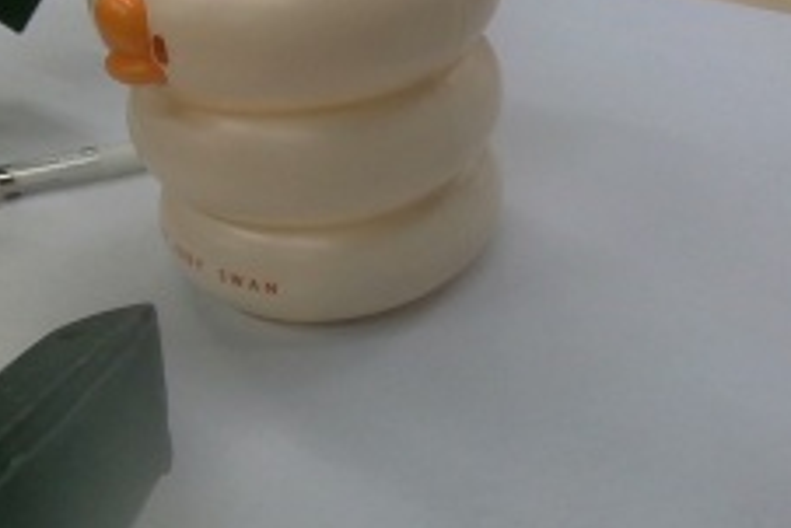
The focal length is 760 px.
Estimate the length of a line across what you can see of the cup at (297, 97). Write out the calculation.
Physical size ~ 9.2 cm
Edge pixels: (131, 97), (498, 97)
Size in pixels = 498 - 131 = 367 px
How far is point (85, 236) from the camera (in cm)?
25.4
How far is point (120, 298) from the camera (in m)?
0.227
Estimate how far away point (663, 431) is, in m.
0.179
